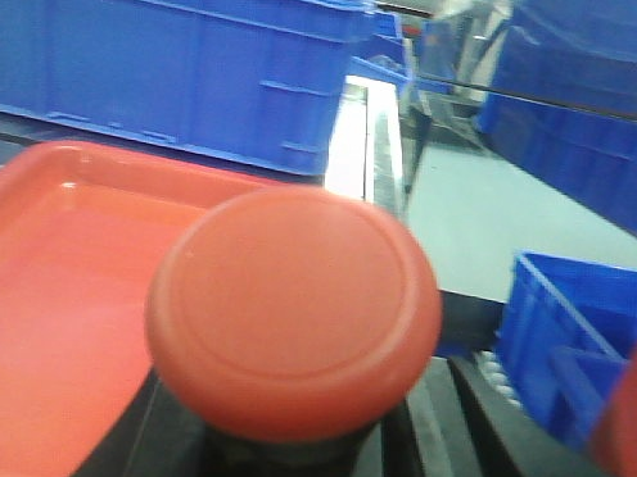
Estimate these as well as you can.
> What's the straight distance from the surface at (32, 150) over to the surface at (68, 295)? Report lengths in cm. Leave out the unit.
15.5
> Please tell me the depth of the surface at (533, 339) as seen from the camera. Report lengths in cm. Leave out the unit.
86.4
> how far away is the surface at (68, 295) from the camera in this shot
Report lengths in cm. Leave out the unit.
38.9
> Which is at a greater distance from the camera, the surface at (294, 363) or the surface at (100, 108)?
surface at (100, 108)
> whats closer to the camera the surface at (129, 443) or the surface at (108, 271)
surface at (129, 443)
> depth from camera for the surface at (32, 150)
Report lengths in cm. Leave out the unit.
48.5
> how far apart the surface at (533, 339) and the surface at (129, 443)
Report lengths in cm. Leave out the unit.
84.4
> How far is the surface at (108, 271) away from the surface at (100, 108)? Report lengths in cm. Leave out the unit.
23.8
